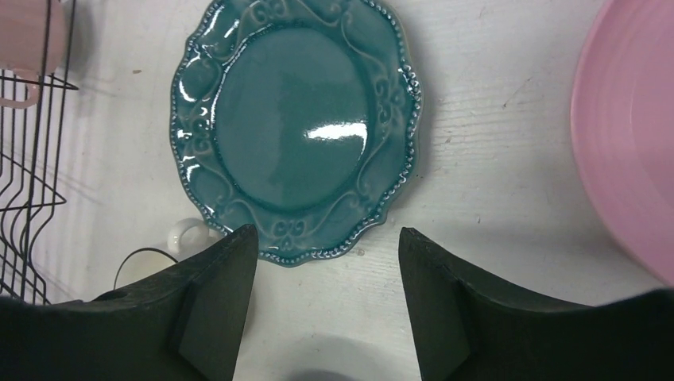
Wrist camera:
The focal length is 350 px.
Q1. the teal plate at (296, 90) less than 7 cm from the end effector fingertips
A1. no

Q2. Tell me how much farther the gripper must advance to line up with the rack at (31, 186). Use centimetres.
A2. about 15.5 cm

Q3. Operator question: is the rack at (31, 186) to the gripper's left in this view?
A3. yes

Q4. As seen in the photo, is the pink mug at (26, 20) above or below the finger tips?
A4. above

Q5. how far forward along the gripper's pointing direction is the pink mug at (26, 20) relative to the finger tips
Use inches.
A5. about 8.9 in

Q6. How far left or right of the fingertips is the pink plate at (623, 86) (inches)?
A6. right 5.7 in

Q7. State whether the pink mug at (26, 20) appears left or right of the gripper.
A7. left

